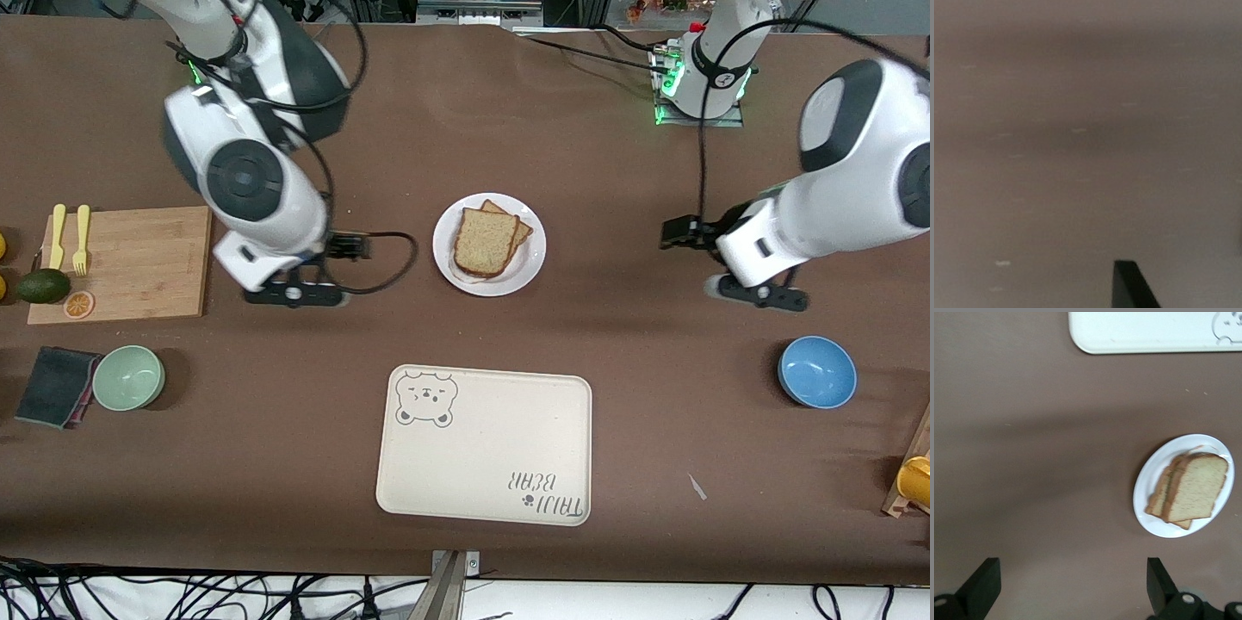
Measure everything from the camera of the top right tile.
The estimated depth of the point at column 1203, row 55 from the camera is 444 millimeters.
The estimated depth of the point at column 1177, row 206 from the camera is 514 millimeters.
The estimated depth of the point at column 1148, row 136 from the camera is 469 millimeters.
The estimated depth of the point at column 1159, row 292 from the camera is 563 millimeters.
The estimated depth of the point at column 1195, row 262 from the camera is 555 millimeters.
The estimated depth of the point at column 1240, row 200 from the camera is 529 millimeters.
